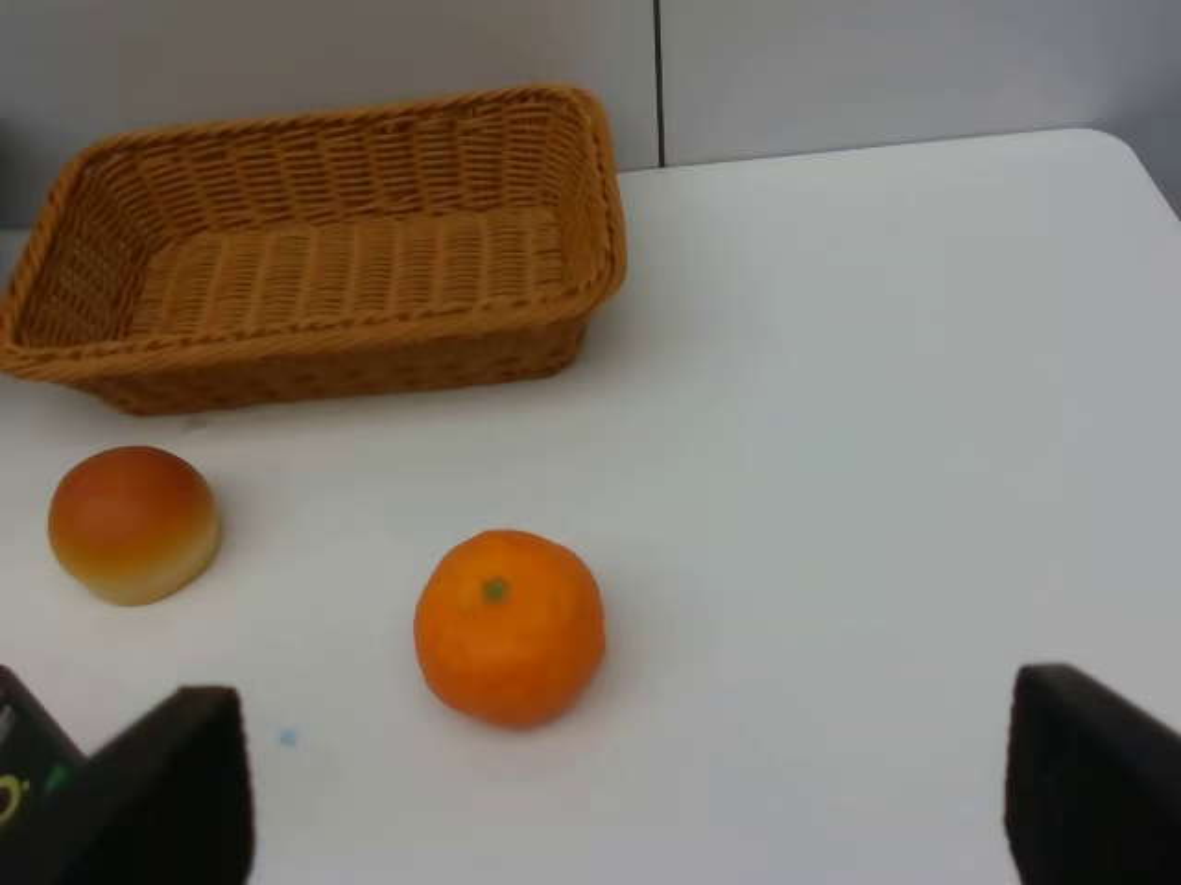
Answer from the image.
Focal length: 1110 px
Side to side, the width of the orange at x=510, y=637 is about 7 cm.
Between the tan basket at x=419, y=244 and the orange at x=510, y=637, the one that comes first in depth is the orange.
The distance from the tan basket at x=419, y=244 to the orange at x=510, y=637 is 30 cm.
